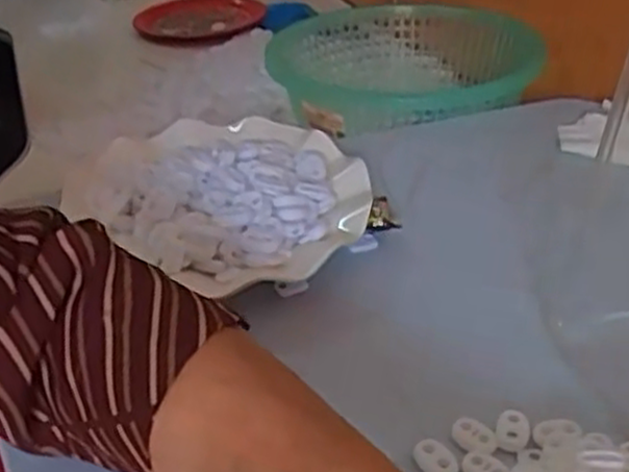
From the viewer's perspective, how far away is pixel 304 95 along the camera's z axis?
68.2 cm

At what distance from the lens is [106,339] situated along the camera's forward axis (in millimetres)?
299

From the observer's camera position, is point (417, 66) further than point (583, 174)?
Yes

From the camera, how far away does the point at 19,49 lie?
1056 mm

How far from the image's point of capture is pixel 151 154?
1.752 ft

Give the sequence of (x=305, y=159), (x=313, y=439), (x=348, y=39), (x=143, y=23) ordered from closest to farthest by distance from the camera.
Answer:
(x=313, y=439)
(x=305, y=159)
(x=348, y=39)
(x=143, y=23)

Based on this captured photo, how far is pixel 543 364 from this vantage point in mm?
404

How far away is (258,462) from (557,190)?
0.36 meters

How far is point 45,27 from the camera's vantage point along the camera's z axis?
112.3 cm

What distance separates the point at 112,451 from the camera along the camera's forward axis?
0.998ft

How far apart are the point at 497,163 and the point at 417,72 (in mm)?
305

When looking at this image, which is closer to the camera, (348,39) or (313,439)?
(313,439)

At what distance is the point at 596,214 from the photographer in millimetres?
523

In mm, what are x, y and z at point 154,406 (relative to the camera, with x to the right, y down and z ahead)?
(-56, 60, 282)

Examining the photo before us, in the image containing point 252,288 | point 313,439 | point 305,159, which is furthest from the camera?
point 305,159

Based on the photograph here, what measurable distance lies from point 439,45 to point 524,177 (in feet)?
1.00

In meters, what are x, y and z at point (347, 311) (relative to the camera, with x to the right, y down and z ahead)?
(0.019, 0.043, 0.453)

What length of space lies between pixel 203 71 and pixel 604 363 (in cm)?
68.7

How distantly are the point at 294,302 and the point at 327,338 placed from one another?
0.092ft

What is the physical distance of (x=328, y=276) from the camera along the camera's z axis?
0.46 meters

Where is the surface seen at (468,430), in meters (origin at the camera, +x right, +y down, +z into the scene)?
(0.069, 0.088, 0.353)

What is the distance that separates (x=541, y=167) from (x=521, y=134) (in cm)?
5.2

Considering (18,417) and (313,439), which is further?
(18,417)
